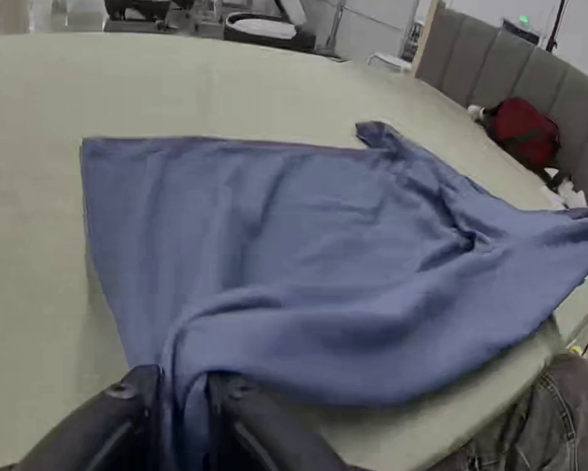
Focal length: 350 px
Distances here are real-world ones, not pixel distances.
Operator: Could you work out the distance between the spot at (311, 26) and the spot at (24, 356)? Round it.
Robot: About 4.3 meters.
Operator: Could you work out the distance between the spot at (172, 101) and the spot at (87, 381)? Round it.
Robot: About 0.5 meters.
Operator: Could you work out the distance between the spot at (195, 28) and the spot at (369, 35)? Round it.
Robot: About 1.8 meters.
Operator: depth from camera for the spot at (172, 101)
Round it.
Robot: About 0.5 meters.
